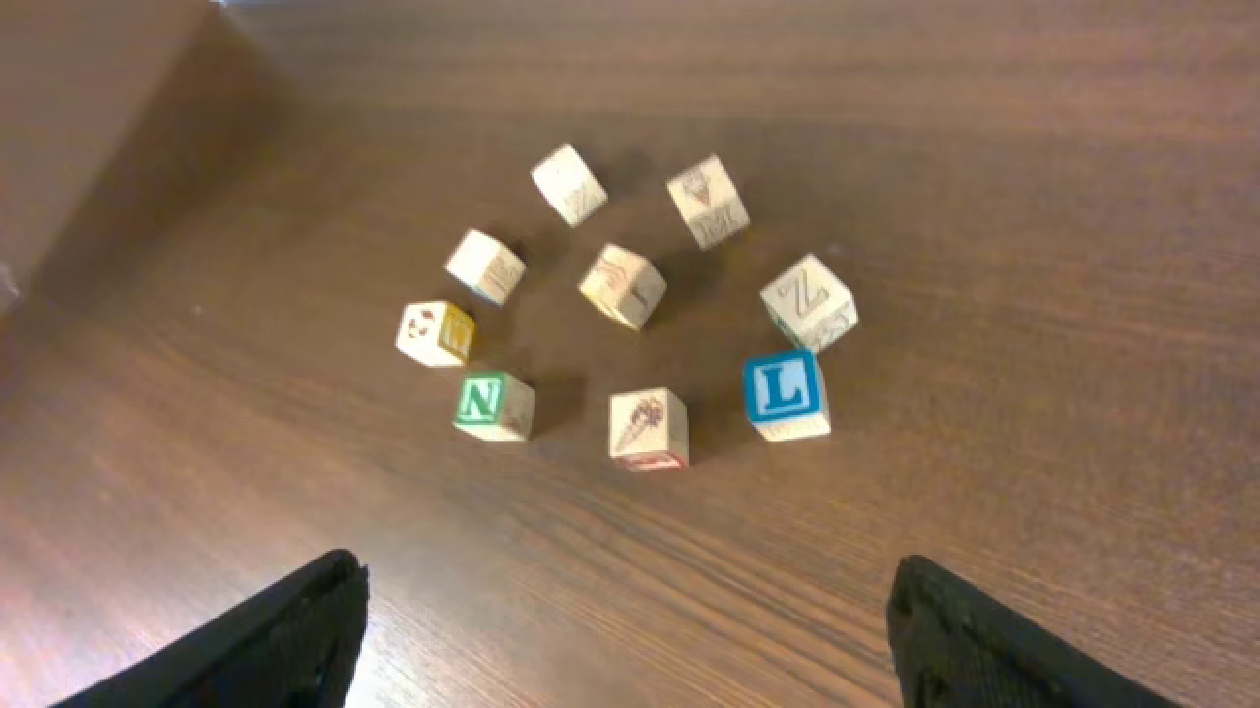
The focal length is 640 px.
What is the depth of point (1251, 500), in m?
0.223
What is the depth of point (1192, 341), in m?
0.249
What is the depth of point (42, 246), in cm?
75.9
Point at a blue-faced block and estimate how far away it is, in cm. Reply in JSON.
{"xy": [784, 392], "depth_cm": 27.7}
